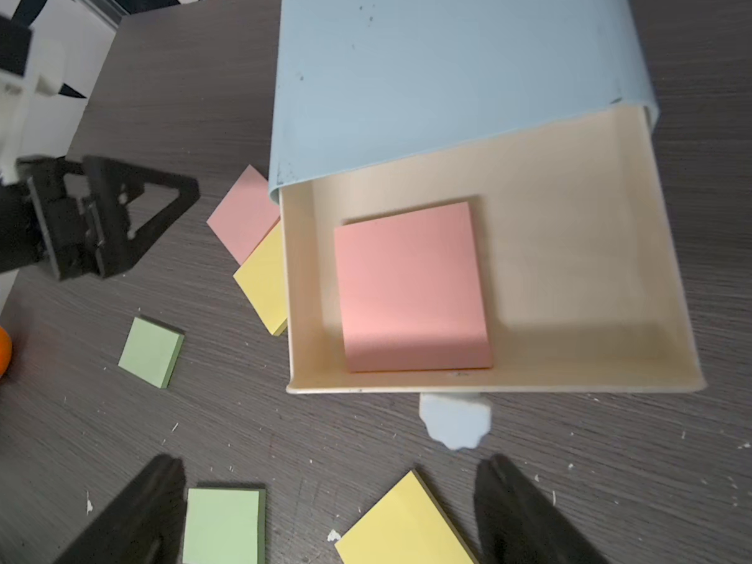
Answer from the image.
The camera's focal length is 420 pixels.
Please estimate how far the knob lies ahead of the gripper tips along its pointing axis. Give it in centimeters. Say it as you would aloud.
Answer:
six centimetres
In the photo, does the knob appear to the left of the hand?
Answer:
nope
